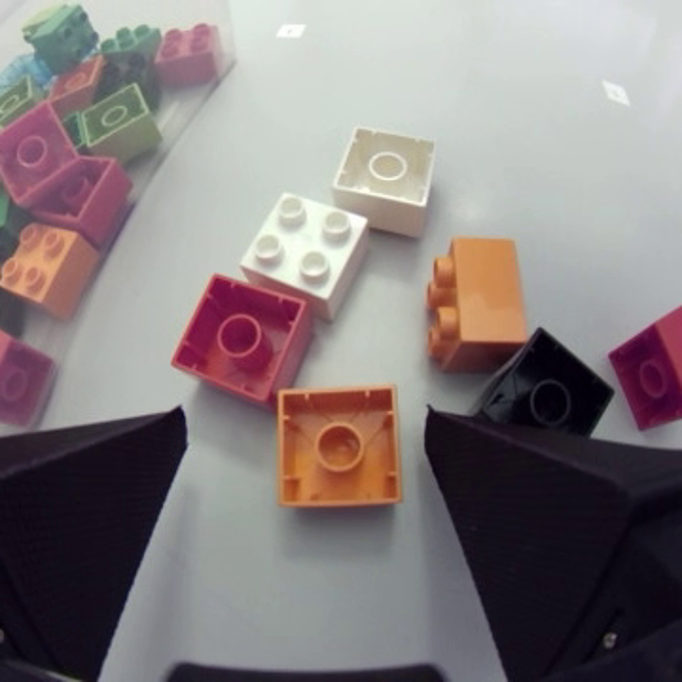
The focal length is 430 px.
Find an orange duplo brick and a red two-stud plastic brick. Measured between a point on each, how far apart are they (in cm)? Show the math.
Orange duplo brick: pixel (336, 423), depth: about 10.9 cm
Red two-stud plastic brick: pixel (243, 341), depth: about 13.1 cm
Offset in the image plane: about 3.3 cm
Depth offset = 13.1 - 10.9 = 2.2 cm
Straight-line distance = sqrt(offset in the image plane^2 + depth offset^2) = sqrt(3.3^2 + 2.2^2) = 4.0 cm
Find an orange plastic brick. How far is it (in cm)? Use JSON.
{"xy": [50, 266], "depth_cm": 13.1}
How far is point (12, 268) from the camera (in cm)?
11.4
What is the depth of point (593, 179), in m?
0.153
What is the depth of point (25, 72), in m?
0.091
